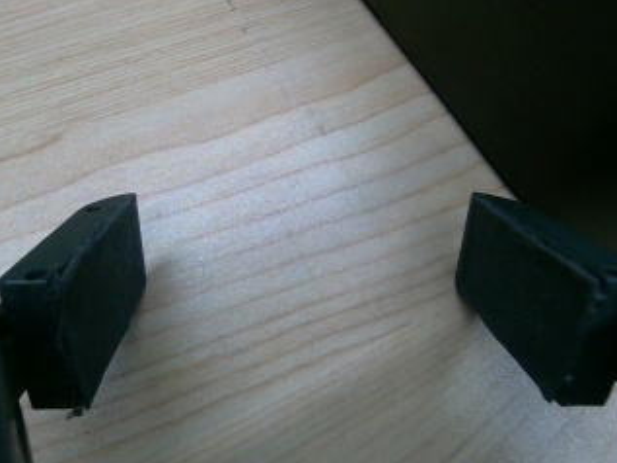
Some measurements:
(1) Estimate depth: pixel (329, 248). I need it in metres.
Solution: 0.107
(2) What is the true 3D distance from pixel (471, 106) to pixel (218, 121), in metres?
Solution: 0.070
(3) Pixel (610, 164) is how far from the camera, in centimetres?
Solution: 9.0
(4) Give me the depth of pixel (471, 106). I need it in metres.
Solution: 0.118
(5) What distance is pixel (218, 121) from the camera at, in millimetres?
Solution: 121
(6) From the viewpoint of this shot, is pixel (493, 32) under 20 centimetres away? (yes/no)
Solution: yes
